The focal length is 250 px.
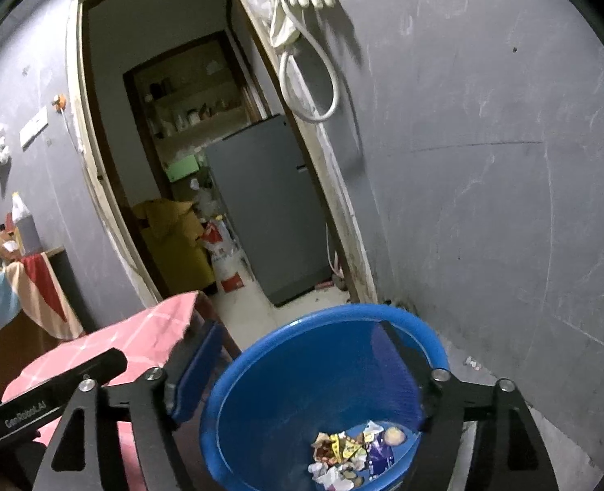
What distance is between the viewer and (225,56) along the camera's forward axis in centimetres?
157.5

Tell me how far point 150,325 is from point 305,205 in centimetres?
95.1

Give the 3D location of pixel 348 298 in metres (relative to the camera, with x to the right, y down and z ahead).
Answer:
(0.208, 0.238, 1.097)

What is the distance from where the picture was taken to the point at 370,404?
34.8 cm

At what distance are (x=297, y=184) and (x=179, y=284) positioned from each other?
1113 mm

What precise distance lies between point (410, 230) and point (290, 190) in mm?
611

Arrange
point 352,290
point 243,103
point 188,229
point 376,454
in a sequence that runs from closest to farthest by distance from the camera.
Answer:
point 376,454 → point 352,290 → point 188,229 → point 243,103

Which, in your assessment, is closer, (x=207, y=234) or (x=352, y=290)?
(x=352, y=290)

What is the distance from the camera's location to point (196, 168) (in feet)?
5.409

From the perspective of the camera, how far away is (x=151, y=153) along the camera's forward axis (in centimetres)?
160.1

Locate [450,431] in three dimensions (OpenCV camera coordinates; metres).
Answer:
(0.045, 0.054, 0.048)

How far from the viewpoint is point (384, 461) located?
27.6cm

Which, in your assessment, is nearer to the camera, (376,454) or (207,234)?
(376,454)

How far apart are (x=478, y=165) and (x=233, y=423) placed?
21.92 inches

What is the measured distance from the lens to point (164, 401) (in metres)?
0.063

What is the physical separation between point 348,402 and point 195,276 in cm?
150.7

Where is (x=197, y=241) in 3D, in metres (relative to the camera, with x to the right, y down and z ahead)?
(-0.701, -0.035, 1.579)

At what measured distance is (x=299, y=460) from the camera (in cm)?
29.3

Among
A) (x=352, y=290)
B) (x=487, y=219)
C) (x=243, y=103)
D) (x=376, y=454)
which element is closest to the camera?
(x=376, y=454)

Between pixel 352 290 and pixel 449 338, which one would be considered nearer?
pixel 449 338

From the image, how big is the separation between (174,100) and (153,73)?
0.388 meters

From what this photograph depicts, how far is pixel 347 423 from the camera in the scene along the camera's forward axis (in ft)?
1.198

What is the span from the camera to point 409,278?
30.71 inches
